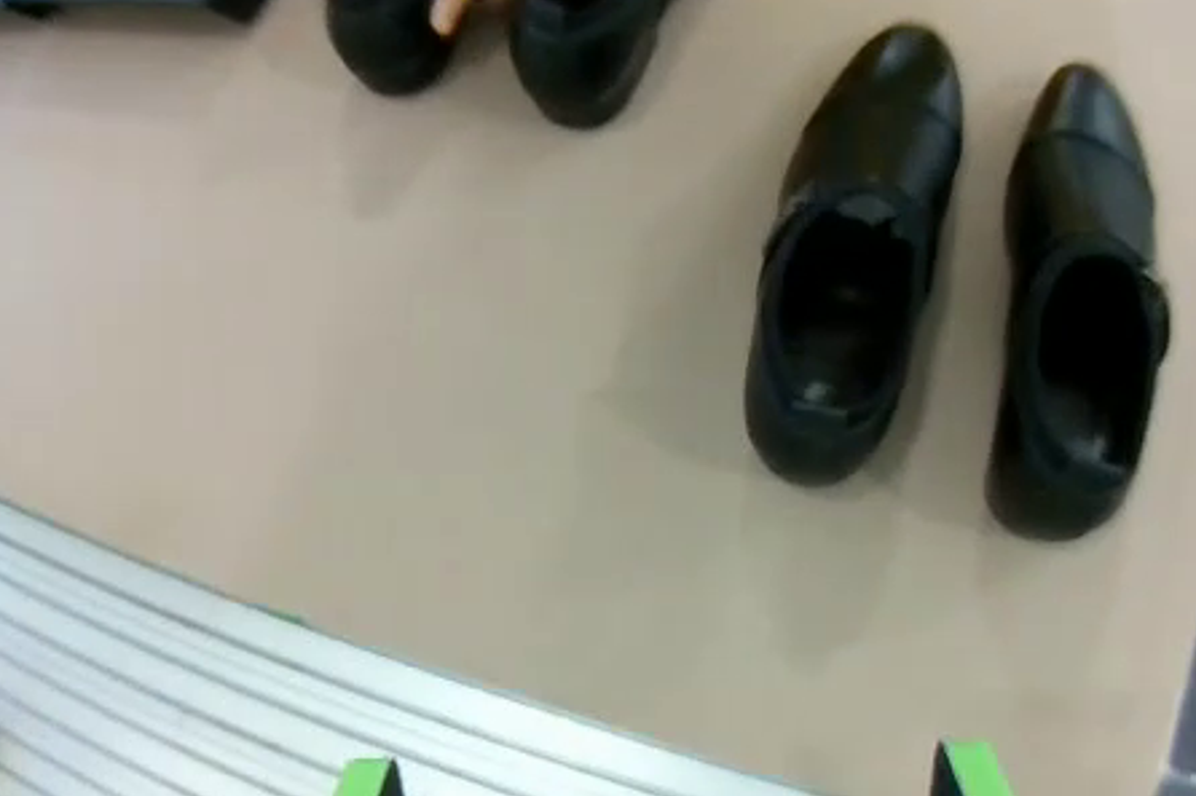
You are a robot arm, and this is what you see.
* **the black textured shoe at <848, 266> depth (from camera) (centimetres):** 47.1
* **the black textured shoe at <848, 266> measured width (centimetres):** 7.6
